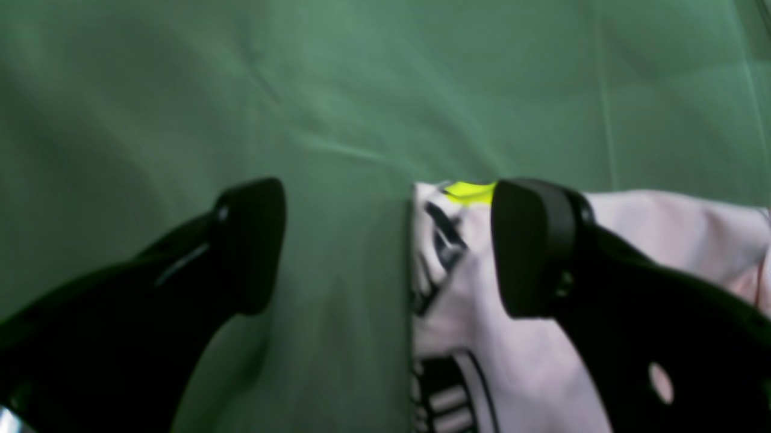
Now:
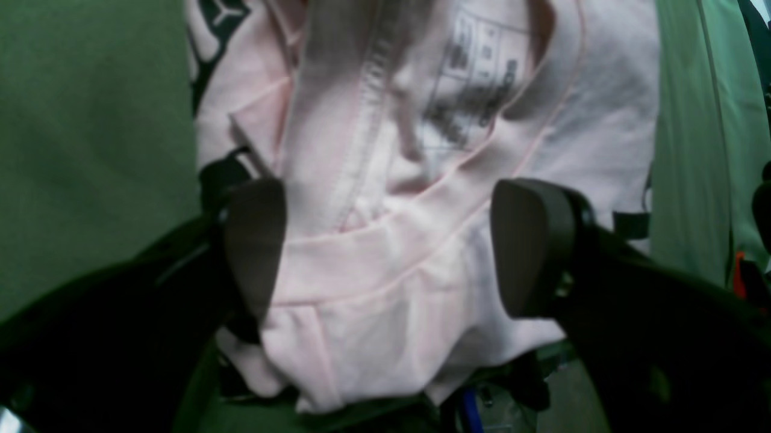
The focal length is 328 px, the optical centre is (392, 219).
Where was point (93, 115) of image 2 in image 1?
[338, 311]
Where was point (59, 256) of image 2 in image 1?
[316, 416]
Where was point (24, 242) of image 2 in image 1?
[298, 405]
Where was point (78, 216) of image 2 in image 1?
[327, 386]
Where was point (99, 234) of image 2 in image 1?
[338, 399]
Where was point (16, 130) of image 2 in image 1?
[298, 326]
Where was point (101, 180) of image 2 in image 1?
[341, 358]
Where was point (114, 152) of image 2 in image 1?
[349, 337]
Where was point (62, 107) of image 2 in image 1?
[322, 307]
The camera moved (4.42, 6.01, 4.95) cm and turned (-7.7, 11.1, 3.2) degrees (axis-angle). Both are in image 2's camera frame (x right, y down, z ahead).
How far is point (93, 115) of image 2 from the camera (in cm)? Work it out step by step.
In image 1: (338, 311)
Lens distortion: small
With the camera's turn undone = (338, 311) rotated by (7.7, -11.1, -3.2) degrees = (277, 273)
Parallax in x = 277 - 93 = 184 px
Pixels from centre = 277 - 392 = -115 px
Depth = (focal length × move right - pixels from centre × move ahead) / parallax = (328 × 4.42 - (-115) × 4.95) / 184 = (1449.76 - (-569.25)) / 184 = 2019.01 / 184 = 11.0 cm
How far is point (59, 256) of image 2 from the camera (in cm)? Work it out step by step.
In image 1: (316, 416)
Lens distortion: small
With the camera's turn undone = (316, 416) rotated by (7.7, -11.1, -3.2) degrees = (263, 375)
Parallax in x = 263 - 59 = 204 px
Pixels from centre = 263 - 392 = -129 px
Depth = (focal length × move right - pixels from centre × move ahead) / parallax = (328 × 4.42 - (-129) × 4.95) / 204 = (1449.76 - (-638.55)) / 204 = 2088.31 / 204 = 10.2 cm
